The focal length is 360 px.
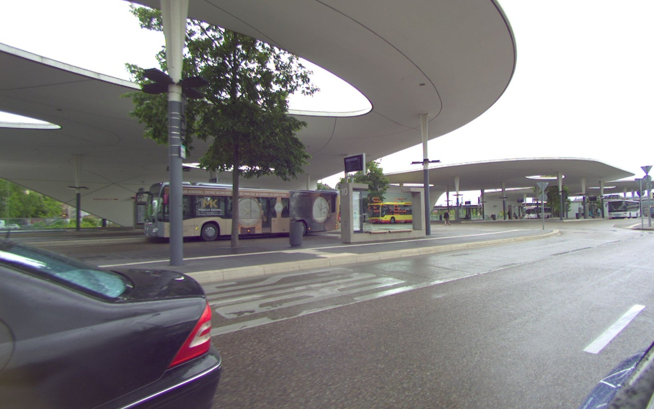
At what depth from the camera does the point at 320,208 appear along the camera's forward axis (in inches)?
931

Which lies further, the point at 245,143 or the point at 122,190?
the point at 122,190

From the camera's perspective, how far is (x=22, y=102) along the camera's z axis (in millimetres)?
17896

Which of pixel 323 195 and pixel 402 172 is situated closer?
pixel 323 195

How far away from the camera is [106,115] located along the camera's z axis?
20.4 m

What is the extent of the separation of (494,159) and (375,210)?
34.0 meters

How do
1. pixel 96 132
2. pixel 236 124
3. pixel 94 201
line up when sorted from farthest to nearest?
pixel 94 201 → pixel 96 132 → pixel 236 124

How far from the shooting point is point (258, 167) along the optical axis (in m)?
13.0

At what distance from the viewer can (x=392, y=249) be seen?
1157 cm

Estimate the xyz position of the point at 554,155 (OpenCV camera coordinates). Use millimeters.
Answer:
(27672, -5768, 43462)

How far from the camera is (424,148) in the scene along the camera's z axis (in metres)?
21.5

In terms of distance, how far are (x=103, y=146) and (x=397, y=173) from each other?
38.4 m

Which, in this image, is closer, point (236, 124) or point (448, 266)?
point (448, 266)

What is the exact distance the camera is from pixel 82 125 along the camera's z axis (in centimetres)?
2232

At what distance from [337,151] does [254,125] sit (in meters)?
20.3

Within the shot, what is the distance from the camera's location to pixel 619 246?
571 inches

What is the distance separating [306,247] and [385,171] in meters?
44.8

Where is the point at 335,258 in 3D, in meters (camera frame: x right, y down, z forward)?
(0.22, 1.41, 9.58)

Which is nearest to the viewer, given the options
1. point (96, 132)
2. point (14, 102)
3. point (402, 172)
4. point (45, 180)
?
point (14, 102)

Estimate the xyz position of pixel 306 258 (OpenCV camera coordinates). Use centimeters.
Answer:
(-53, 137, 935)

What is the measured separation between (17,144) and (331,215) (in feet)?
79.3

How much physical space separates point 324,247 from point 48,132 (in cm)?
2399

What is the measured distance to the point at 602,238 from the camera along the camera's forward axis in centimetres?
1813
